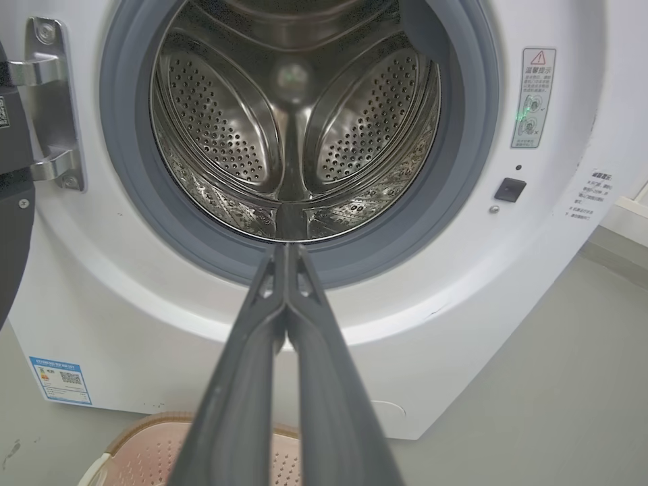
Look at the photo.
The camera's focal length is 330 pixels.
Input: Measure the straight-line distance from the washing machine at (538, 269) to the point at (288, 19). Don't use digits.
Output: Five hundred thirty-one millimetres
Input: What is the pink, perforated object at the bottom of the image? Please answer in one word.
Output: Basket
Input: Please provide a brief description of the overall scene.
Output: A white front-loading washing machine stands on a grey floor with its door open, revealing an empty metal drum. A pink perforated basket sits in front of it at the bottom of the view. The dark grey fingers of a gripper extend toward the machine from the lower edge.
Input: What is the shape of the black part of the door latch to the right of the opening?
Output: It is roughly square.
